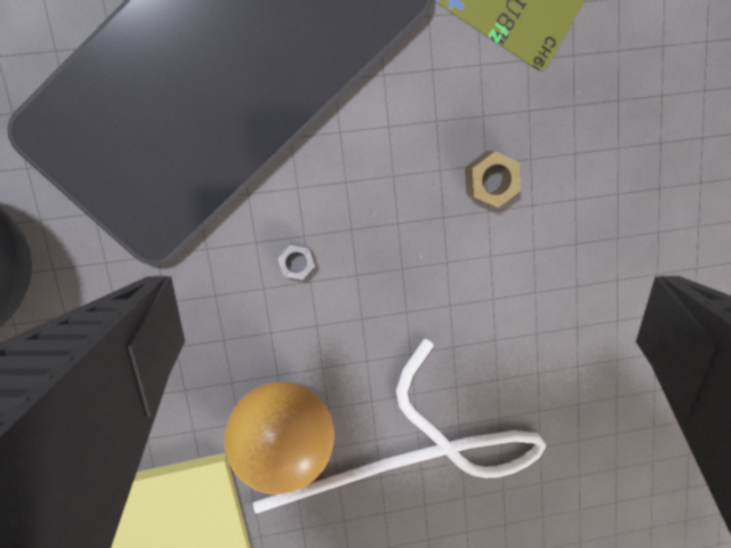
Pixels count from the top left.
3D distance between the phone at pixel column 193, row 105 and the ball at pixel column 279, row 437: 123 millimeters
farther from lens, the phone at pixel column 193, row 105 or pixel column 458, row 257: Pixel column 458, row 257
closer to viewer the ball at pixel column 279, row 437 vs pixel column 610, row 218: The ball at pixel column 279, row 437
which farther the tile at pixel column 184, row 508 vs pixel column 71, row 126: The tile at pixel column 184, row 508
more remote of pixel column 171, row 427 and pixel column 119, row 99: Pixel column 171, row 427
the nut at pixel column 296, row 272 depth (from camera): 225 millimeters
true distance the tile at pixel column 184, row 508 to the nut at pixel column 296, row 272: 114 millimeters
